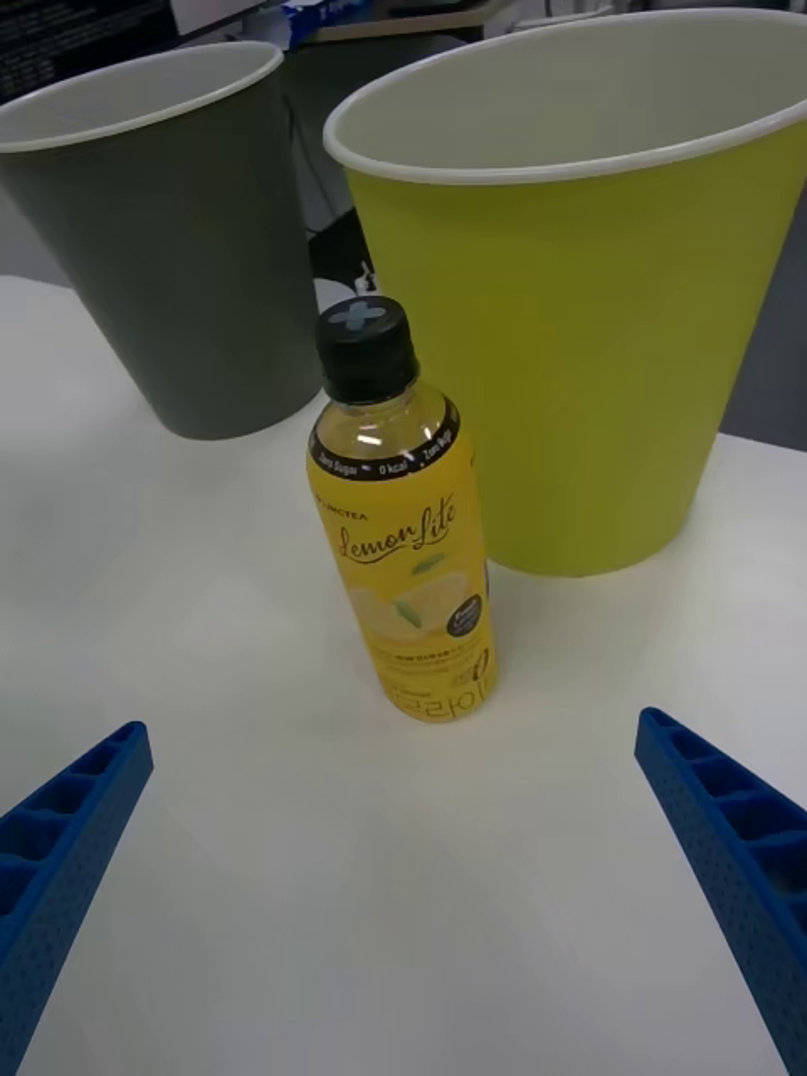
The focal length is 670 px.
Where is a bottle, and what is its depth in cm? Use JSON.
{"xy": [394, 479], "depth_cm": 22.0}
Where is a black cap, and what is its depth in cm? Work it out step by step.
Pixel: (362, 348)
Edge pixels: (357, 298), (375, 400)
Apparent span = √((375 - 357)² + (400 - 298)²) = 104 px
True span ≈ 3.4 cm
Depth = focal length · true span / apparent span = 670 · 3.4 / 104 = 21.9 cm
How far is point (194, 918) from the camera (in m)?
0.29
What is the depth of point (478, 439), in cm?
32.3
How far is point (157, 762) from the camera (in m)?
0.35
